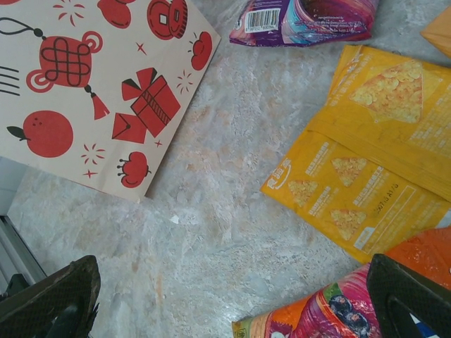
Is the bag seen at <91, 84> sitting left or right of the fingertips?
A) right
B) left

B)

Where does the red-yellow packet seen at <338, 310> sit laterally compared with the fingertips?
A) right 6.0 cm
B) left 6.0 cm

A)

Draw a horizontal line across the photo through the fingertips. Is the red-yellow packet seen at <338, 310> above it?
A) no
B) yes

A)

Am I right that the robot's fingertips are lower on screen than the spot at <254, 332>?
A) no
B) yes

A)

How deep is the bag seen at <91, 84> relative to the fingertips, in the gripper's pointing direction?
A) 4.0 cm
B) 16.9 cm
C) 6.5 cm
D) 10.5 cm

B)

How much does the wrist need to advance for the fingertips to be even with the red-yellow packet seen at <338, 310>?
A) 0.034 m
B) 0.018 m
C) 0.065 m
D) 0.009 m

A)

